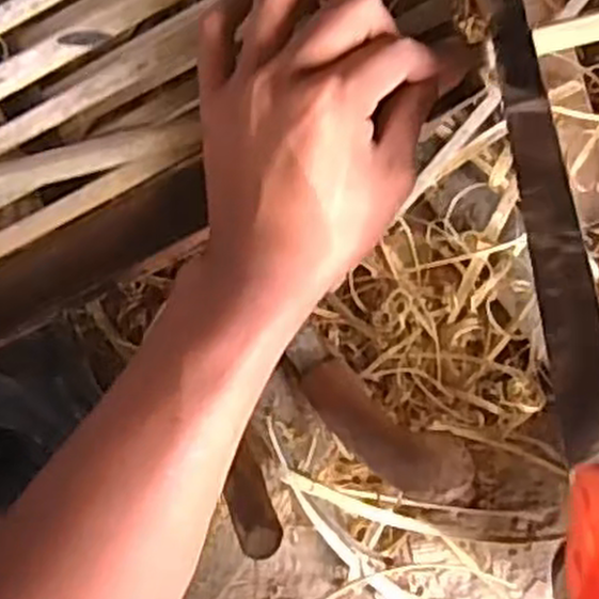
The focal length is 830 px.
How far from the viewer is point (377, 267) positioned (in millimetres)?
654

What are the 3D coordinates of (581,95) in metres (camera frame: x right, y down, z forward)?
(0.221, -0.161, 0.663)

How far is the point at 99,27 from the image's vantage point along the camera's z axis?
37.4 cm

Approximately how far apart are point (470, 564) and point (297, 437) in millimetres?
199

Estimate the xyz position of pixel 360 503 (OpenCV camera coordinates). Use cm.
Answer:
(4.7, 16.2, 67.3)

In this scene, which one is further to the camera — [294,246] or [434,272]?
[434,272]

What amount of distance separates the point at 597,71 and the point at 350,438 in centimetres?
35.4

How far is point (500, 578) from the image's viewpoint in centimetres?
71.0

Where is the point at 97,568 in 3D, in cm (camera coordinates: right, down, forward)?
(-7.4, 9.7, 30.2)

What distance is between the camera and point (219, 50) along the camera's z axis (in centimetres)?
35.0

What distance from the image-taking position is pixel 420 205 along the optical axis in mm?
656

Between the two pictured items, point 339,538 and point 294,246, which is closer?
point 294,246

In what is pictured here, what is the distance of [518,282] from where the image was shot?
64.7 centimetres

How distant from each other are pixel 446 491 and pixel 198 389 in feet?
1.01

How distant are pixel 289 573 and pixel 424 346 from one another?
23.2 cm

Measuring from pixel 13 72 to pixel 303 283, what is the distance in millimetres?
173

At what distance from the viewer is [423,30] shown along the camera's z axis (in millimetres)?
373

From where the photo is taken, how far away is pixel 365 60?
32.0cm

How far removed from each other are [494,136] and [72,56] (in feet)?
1.24

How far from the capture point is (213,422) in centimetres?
33.0
